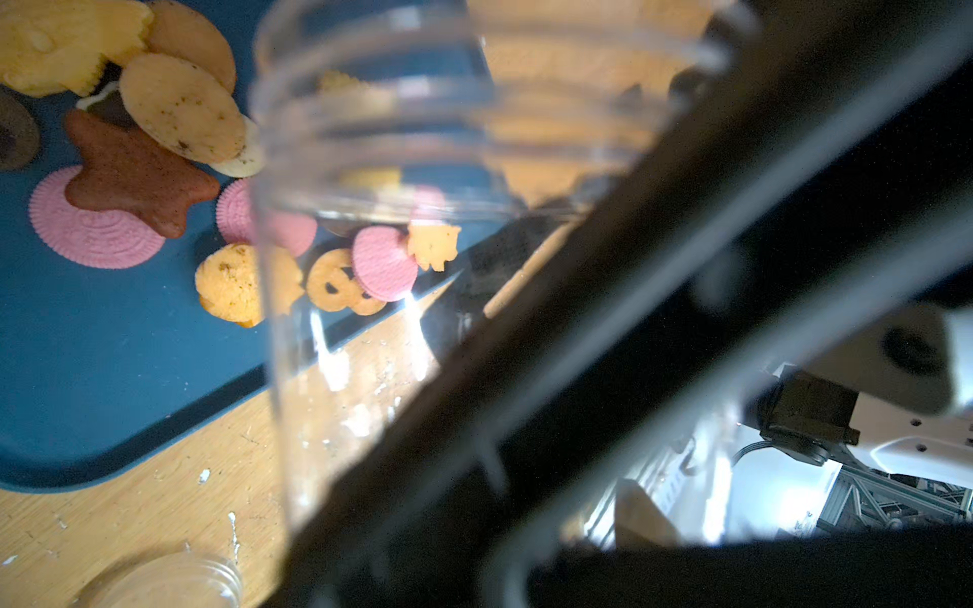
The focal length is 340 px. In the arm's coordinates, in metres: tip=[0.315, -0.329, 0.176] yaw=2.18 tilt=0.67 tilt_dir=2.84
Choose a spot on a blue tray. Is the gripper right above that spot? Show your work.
Blue tray: at (123, 368)
Spot straight below the gripper: (373, 371)
Gap right in the image ≈ -0.118 m
Gap up in the image ≈ 0.019 m
Image right, in the arm's axes = (cos(yaw), sin(yaw)) = (cos(2.18), sin(2.18)) = (-0.572, 0.820)
Image up, in the arm's axes = (-sin(yaw), cos(yaw)) = (-0.820, -0.572)
Move = gap right × image right + gap up × image up = -0.118 × (-0.572, 0.820) + 0.019 × (-0.820, -0.572) = (0.052, -0.108) m
New position = tip + move = (0.315, -0.329) + (0.052, -0.108) = (0.367, -0.437) m
Length of the move = √(0.052² + (-0.108)²) = 0.120 m
Lined up (within 0.02 m)? 0.120 ≥ 0.02, so no
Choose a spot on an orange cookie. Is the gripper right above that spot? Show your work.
Orange cookie: at (336, 292)
Spot straight below the gripper: (373, 371)
Gap right in the image ≈ -0.022 m
Gap up in the image ≈ 0.051 m
Image right, in the arm's axes = (cos(yaw), sin(yaw)) = (cos(2.18), sin(2.18)) = (-0.572, 0.820)
Image up, in the arm's axes = (-sin(yaw), cos(yaw)) = (-0.820, -0.572)
Move = gap right × image right + gap up × image up = -0.022 × (-0.572, 0.820) + 0.051 × (-0.820, -0.572) = (-0.029, -0.047) m
New position = tip + move = (0.315, -0.329) + (-0.029, -0.047) = (0.286, -0.376) m
Length of the move = √((-0.029)² + (-0.047)²) = 0.055 m
Lined up (within 0.02 m)? 0.055 ≥ 0.02, so no
